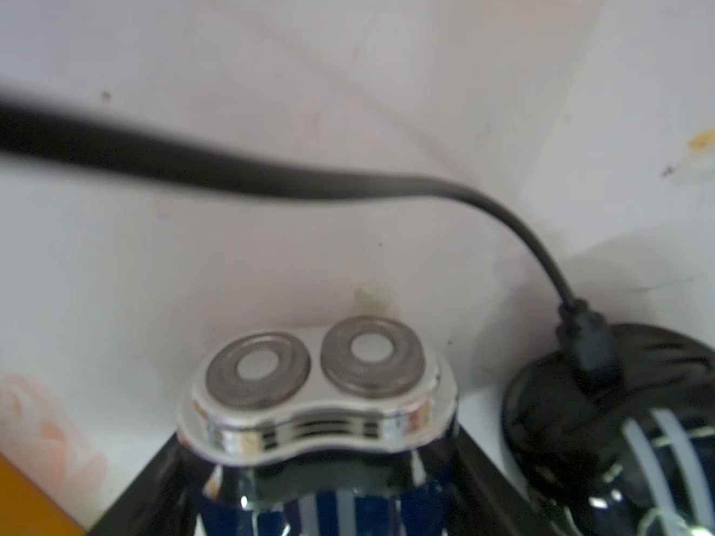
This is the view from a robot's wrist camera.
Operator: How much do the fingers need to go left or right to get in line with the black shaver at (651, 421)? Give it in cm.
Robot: right 6.7cm
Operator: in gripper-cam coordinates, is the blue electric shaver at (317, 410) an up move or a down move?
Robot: up
